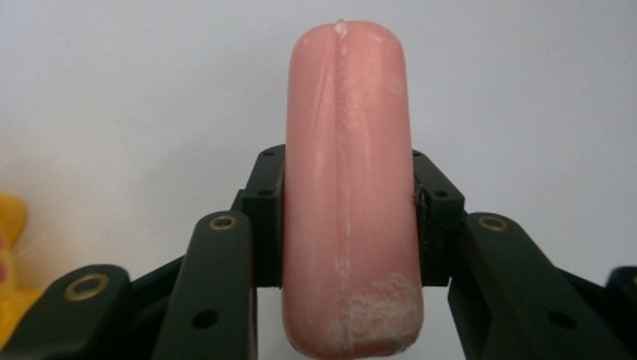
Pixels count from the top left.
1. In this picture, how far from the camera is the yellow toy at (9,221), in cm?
16.1 cm
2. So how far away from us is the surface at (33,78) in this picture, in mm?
198 mm
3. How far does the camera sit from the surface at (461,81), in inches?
8.1 in
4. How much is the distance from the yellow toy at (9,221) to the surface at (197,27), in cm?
15.2 cm
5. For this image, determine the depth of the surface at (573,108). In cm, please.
20.3 cm
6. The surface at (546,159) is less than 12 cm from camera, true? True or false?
False
